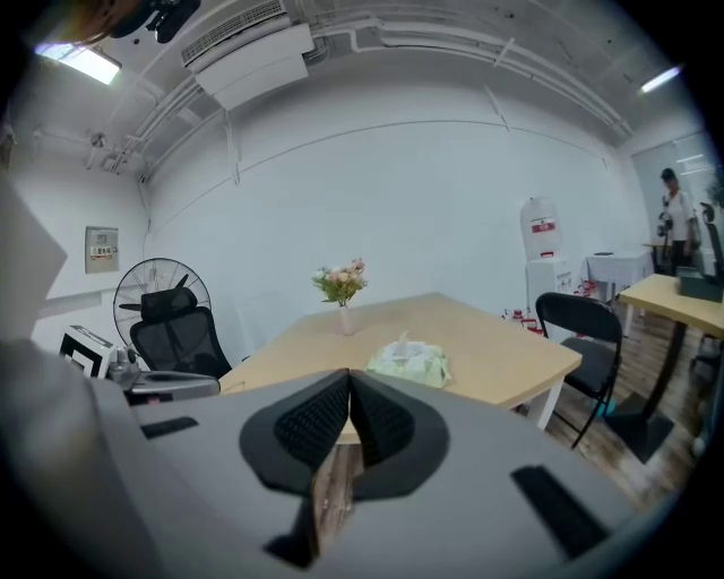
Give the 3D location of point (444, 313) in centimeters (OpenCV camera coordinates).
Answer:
(38.5, 10.8, 68.8)

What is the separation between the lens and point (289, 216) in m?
1.20

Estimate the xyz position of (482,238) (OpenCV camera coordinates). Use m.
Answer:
(0.949, -0.380, 1.075)

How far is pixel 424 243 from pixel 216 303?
6.136 feet

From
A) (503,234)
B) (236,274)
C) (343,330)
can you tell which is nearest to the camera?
(343,330)

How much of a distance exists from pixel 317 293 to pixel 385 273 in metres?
0.51

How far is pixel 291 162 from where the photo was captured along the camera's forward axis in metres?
1.14

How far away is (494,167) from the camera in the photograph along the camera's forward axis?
0.99 m

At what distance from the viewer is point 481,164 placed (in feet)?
3.29

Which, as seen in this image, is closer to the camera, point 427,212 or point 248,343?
point 427,212

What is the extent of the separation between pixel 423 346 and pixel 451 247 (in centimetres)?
101.6

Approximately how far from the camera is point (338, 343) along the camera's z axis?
0.63 m

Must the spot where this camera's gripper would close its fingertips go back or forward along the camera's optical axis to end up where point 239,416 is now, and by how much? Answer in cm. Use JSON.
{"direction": "back", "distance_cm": 6.0}

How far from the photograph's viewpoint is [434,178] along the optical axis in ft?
3.48

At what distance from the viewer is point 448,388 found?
0.28 metres

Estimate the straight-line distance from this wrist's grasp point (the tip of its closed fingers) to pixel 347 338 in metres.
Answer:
0.57

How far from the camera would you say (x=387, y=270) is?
117.2cm

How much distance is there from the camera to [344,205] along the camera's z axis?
1.15 metres

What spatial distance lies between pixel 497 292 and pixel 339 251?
1.25m

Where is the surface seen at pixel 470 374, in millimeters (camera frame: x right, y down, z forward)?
(242, 182, 298)

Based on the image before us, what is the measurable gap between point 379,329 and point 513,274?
4.112 ft

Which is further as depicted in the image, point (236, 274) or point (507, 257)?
point (236, 274)

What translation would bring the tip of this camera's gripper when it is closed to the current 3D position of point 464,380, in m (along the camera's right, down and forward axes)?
(0.229, 0.134, 0.182)

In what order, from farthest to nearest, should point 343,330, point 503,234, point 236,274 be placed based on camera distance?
point 236,274, point 503,234, point 343,330

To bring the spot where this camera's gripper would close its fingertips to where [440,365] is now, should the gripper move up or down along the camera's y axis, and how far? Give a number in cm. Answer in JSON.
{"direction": "down", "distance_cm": 9.5}

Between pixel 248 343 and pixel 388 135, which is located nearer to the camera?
pixel 388 135

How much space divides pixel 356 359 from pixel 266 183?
1.47 metres
